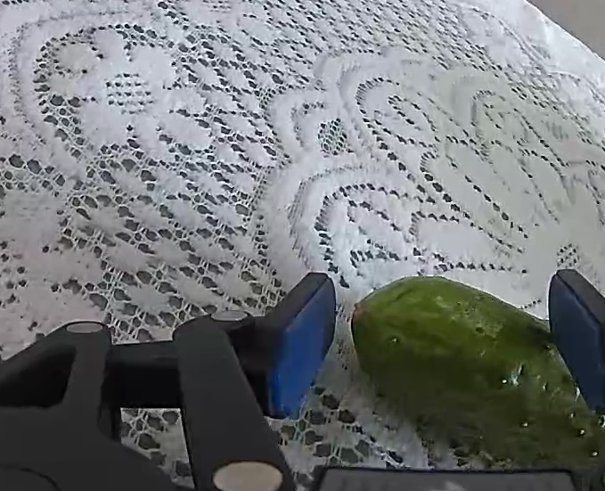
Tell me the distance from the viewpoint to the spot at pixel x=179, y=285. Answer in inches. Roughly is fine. 6 in
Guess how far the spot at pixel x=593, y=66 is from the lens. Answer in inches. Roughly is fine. 17 in
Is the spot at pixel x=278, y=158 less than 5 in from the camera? no
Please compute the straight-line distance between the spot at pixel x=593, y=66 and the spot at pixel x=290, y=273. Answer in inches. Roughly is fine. 14 in
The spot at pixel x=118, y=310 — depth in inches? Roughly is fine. 6 in
